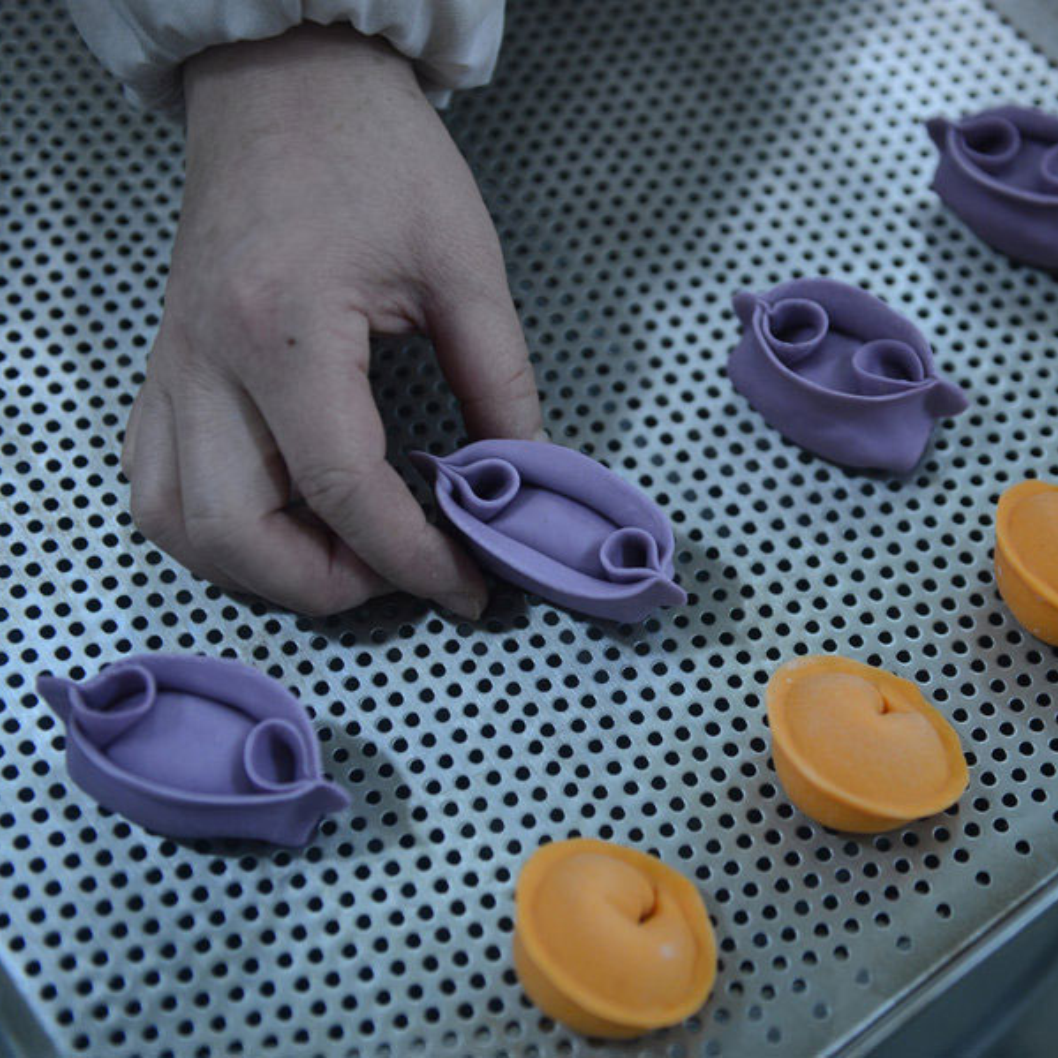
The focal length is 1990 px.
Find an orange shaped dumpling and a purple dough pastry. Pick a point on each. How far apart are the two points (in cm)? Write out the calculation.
Orange shaped dumpling: at (610, 938), depth ≈ 45.8 cm
Purple dough pastry: at (193, 749), depth ≈ 47.8 cm
Gap in the image plane ≈ 10.9 cm
Depth gap = 47.8 - 45.8 = 2.0 cm
Distance = √(gap in the image plane² + depth gap²) = √(10.9² + 2.0²) = 11.1 cm
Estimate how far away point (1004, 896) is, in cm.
48.9
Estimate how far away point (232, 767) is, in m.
0.476
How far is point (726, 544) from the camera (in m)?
0.538
